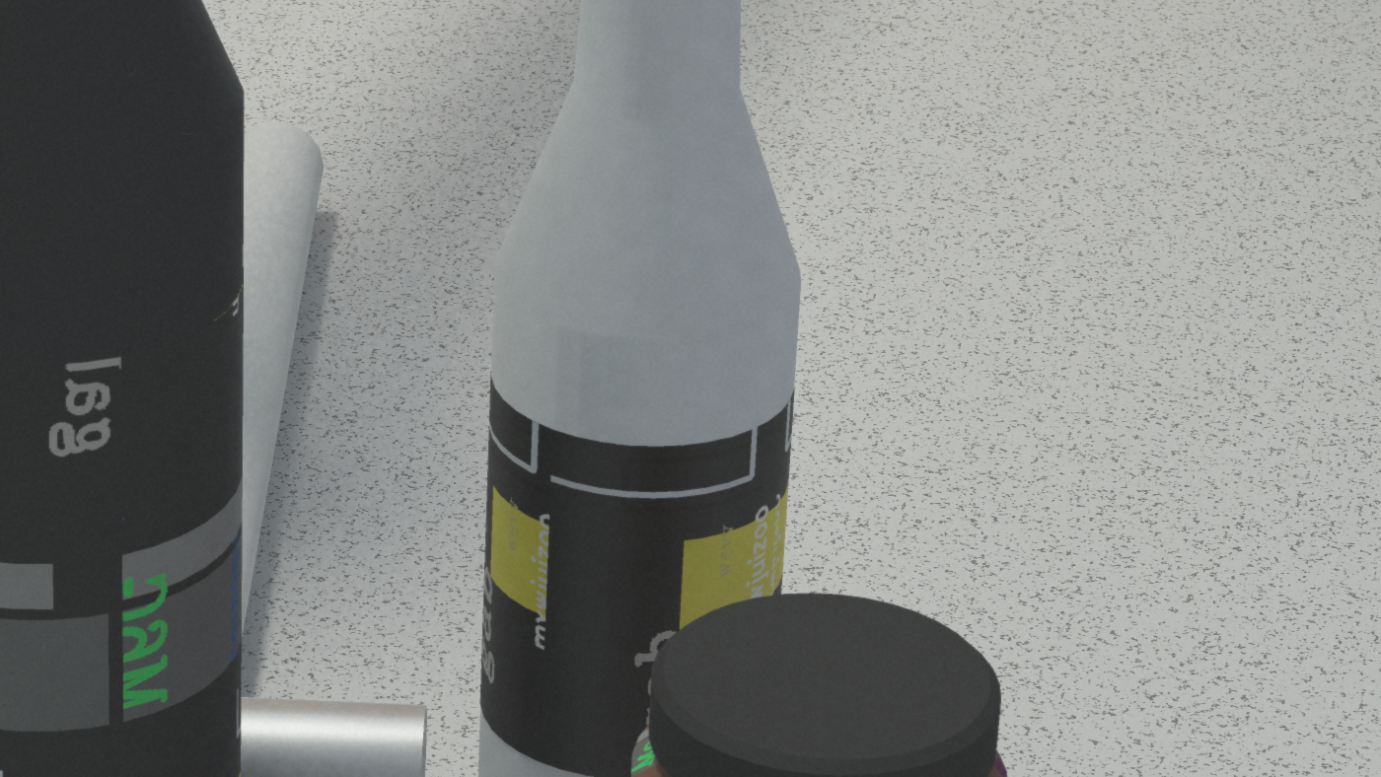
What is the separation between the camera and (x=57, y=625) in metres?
0.873

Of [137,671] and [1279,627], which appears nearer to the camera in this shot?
[137,671]

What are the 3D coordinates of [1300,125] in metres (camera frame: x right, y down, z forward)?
(0.174, -0.075, 1.353)

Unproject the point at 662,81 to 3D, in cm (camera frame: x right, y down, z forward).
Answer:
(-0.5, -5.8, 88.9)

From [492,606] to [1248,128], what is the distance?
0.465m

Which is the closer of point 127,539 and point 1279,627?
point 127,539

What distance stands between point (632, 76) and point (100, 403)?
4.68 inches

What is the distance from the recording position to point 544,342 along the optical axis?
2.972 feet

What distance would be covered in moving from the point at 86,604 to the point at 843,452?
1.061 feet

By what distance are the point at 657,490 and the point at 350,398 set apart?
27.1cm

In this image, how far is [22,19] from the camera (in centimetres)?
83.1

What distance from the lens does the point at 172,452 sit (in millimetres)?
869

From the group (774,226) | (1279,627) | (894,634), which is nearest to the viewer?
(894,634)

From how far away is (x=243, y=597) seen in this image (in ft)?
3.434

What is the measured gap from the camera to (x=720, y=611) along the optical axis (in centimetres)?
84.7

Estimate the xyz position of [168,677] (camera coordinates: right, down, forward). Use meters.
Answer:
(-0.098, 0.054, 0.890)

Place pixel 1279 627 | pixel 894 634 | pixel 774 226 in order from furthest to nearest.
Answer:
pixel 1279 627
pixel 774 226
pixel 894 634

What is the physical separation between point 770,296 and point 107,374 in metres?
0.133

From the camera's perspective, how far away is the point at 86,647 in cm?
87.7

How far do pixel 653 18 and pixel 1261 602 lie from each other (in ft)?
0.933

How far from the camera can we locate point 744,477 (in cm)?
92.0

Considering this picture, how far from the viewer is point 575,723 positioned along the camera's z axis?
938 mm
